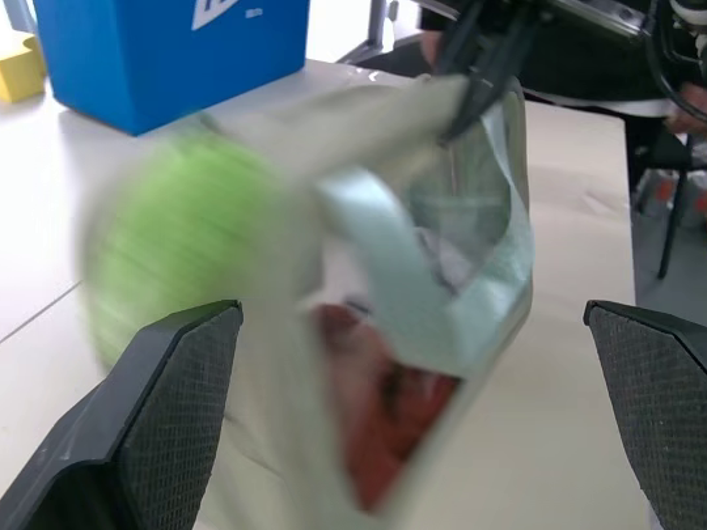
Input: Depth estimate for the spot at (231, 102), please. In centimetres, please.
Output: I'd say 65.1 centimetres.
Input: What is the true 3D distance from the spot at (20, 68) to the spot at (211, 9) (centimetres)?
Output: It comes to 23.0 centimetres.
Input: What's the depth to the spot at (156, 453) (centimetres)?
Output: 6.5 centimetres or so.
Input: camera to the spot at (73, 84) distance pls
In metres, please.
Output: Somewhere near 0.563 metres.
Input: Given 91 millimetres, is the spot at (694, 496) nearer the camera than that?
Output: yes
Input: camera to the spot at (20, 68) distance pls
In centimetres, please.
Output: 59.5 centimetres.
